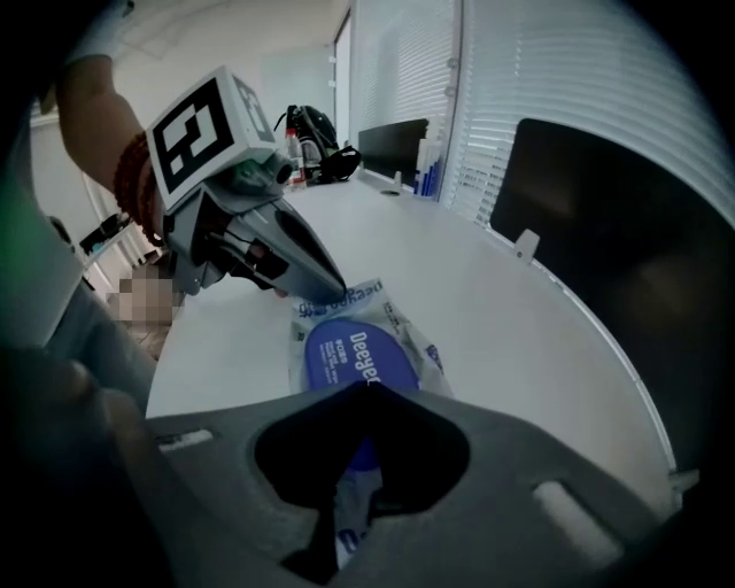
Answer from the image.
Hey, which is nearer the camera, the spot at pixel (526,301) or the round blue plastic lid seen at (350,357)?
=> The round blue plastic lid seen at (350,357)
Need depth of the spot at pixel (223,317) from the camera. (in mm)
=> 170 mm
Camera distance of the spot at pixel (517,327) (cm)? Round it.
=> 17 cm
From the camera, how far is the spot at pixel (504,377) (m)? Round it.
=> 0.13 m
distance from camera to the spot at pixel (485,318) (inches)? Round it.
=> 7 in
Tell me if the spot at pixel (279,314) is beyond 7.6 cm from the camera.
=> Yes
